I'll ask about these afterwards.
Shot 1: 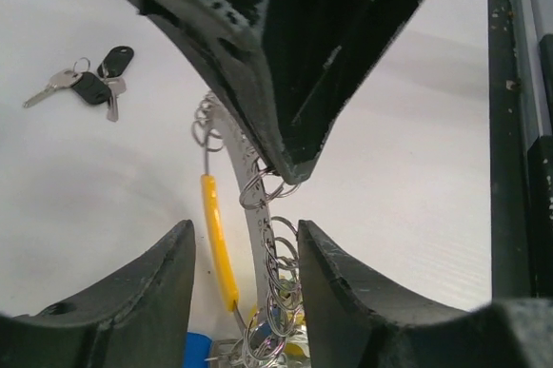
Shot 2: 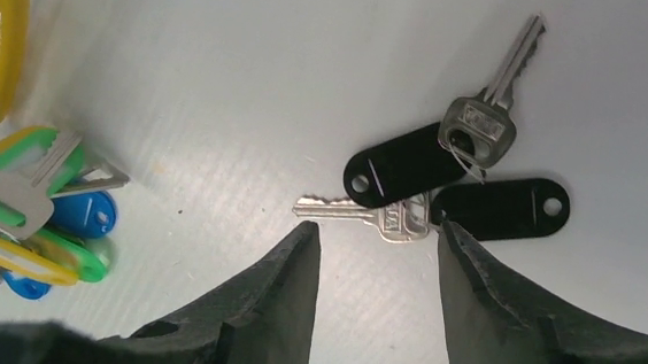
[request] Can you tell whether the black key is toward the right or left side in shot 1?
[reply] Left.
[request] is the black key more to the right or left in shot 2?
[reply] Right.
